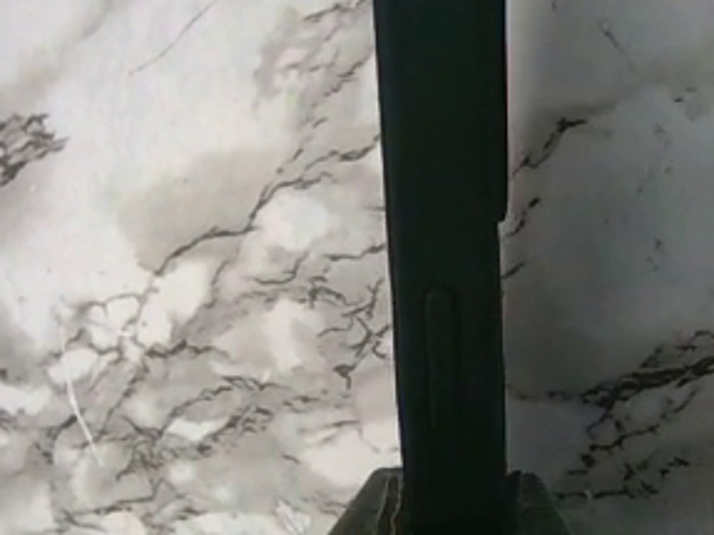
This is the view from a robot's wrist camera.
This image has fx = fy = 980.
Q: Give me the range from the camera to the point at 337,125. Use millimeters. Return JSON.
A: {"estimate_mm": 212}
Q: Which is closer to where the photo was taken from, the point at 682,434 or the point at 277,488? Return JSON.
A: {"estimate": "point at 682,434"}
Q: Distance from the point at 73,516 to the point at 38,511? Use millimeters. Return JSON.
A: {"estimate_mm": 17}
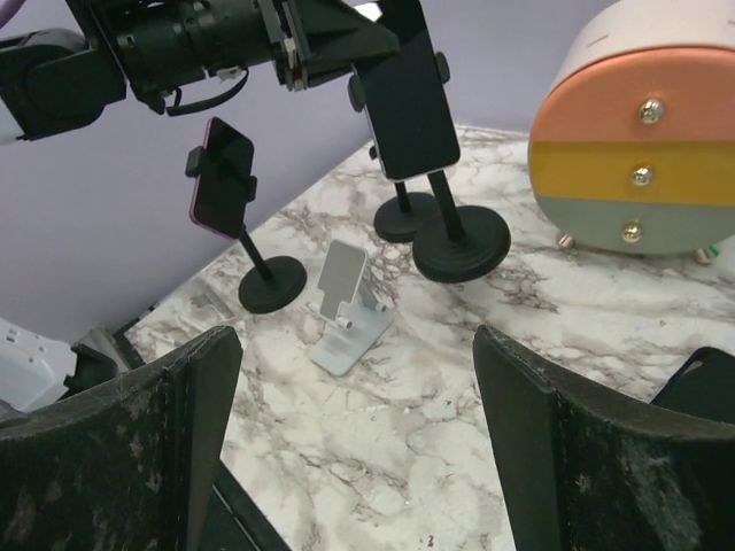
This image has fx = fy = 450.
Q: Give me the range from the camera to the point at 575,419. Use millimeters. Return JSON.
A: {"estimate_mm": 75}
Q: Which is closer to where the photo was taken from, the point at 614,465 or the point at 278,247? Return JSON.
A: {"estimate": "point at 614,465"}
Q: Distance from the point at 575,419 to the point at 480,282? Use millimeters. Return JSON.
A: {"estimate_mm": 529}
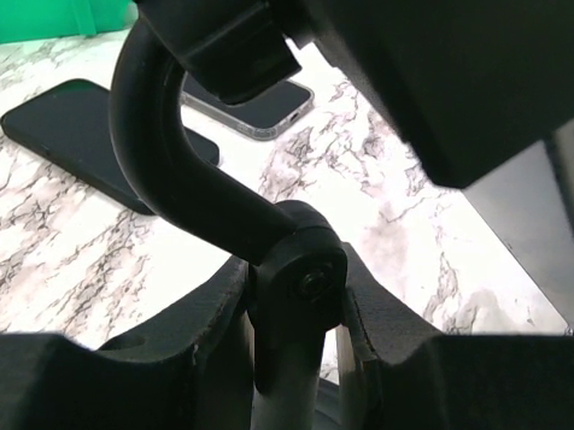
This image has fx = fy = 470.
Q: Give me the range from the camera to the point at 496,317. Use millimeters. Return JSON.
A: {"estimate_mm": 266}
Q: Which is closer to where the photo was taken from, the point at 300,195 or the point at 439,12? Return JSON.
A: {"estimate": "point at 439,12"}
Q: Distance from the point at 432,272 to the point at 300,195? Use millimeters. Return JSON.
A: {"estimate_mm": 101}
